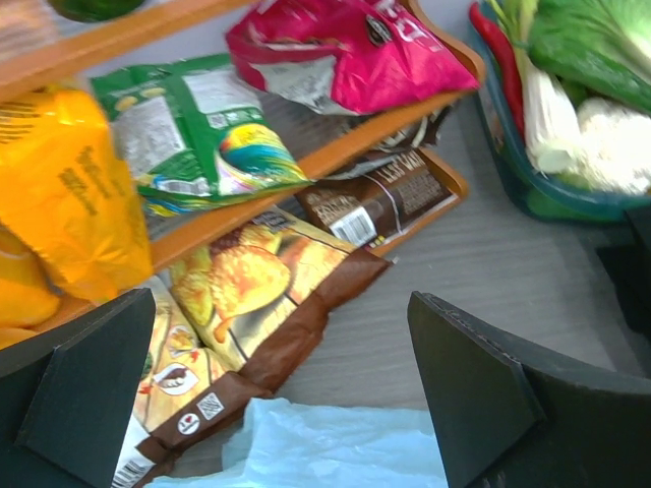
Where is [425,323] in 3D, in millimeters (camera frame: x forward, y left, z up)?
(135, -30, -24)

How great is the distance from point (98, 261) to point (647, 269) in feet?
1.527

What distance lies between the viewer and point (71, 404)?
3.48 inches

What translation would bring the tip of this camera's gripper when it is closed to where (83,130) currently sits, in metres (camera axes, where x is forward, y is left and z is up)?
(0.059, 0.104, 0.075)

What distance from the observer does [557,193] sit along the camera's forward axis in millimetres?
461

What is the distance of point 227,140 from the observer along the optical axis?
32.6cm

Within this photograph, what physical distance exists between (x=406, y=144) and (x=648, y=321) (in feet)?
1.034

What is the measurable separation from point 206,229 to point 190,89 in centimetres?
12.1

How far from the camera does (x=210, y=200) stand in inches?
12.08

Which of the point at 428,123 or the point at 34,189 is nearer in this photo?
the point at 34,189

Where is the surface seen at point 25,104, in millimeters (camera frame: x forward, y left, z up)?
(204, 148, 69)

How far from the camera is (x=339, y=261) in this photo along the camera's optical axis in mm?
389

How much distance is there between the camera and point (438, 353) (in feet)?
0.405

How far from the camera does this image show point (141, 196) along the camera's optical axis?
1.009ft

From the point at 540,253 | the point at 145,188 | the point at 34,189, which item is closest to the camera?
the point at 34,189

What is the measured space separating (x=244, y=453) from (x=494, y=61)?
524mm

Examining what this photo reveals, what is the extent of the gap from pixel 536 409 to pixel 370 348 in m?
0.371

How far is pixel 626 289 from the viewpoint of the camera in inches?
19.56

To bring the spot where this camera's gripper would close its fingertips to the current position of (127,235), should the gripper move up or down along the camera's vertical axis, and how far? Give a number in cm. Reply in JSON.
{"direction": "up", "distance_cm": 2.4}

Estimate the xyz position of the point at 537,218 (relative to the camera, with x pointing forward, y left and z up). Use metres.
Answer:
(0.542, -0.250, 0.031)

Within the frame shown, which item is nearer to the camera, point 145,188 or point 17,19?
point 17,19

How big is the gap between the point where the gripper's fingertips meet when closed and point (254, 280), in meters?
0.229

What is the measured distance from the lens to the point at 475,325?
11.1cm

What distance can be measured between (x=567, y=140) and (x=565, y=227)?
144 mm

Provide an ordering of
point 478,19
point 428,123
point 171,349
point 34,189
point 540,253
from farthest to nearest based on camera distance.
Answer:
point 478,19 > point 540,253 > point 428,123 > point 171,349 > point 34,189

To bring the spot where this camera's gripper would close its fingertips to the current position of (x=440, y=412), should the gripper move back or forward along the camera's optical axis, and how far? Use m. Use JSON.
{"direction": "back", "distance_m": 0.026}

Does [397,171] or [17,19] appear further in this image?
[397,171]
